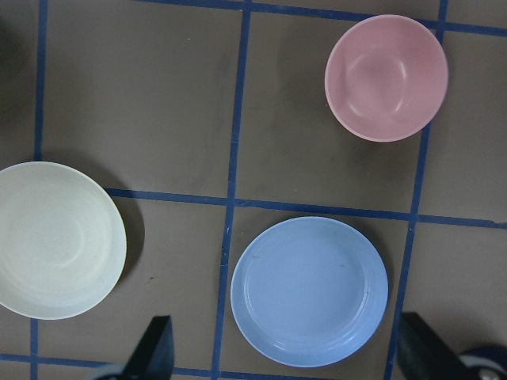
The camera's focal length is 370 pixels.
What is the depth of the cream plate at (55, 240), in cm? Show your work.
Physical size: about 19.6 cm
Opposite edges: (63, 165), (63, 318)
Size in the image = 318 - 165 = 153 px
Depth = focal length * physical size / size in the image = 370 * 19.6 / 153 = 47.4 cm
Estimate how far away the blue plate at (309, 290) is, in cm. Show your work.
Physical size: about 20.1 cm
Opposite edges: (230, 292), (387, 292)
Size in the image = 387 - 230 = 157 px
Depth = focal length * physical size / size in the image = 370 * 20.1 / 157 = 47.4 cm
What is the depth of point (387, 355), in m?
0.502
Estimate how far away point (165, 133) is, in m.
0.460
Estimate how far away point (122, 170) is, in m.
0.466
